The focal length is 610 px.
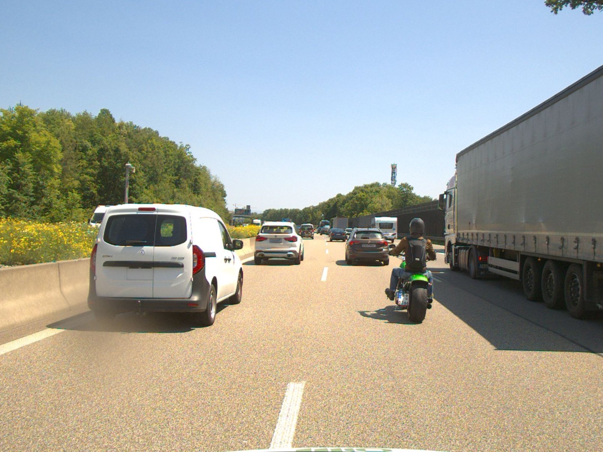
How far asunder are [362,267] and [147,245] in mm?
15982

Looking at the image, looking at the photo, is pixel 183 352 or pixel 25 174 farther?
pixel 25 174

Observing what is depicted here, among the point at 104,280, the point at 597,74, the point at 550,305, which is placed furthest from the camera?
the point at 550,305

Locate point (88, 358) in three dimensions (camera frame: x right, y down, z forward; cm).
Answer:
(-248, 147, 713)

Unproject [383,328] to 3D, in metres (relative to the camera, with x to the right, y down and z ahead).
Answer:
(1.26, 1.50, 9.33)

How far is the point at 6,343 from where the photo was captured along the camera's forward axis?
25.9 feet

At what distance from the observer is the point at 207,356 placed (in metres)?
7.23

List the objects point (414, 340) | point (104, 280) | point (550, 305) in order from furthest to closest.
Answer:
1. point (550, 305)
2. point (414, 340)
3. point (104, 280)

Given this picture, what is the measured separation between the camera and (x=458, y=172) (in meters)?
21.3

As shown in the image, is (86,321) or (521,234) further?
(521,234)

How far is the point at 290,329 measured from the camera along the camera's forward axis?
9.03m

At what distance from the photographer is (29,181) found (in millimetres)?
66575

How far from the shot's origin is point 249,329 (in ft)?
29.9

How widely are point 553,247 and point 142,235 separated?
793 cm

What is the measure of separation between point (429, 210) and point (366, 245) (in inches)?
2197

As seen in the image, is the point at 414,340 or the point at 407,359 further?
the point at 414,340

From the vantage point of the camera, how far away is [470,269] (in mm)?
19626

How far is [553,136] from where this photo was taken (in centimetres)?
1225

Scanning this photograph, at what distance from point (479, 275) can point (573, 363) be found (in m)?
11.6

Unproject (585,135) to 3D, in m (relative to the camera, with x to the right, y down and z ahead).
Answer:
(4.84, -1.48, 10.28)

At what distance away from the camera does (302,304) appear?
12.1 metres

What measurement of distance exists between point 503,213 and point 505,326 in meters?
6.54

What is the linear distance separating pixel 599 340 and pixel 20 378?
24.2 ft
